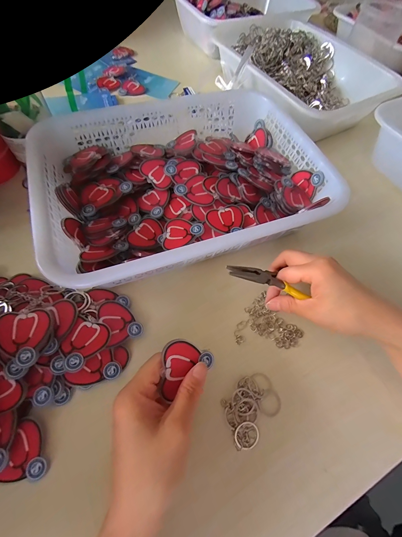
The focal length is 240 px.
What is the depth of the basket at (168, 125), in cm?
33.6
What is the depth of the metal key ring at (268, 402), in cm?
25.4
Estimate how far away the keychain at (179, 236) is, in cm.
31.5
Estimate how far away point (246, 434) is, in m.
0.235
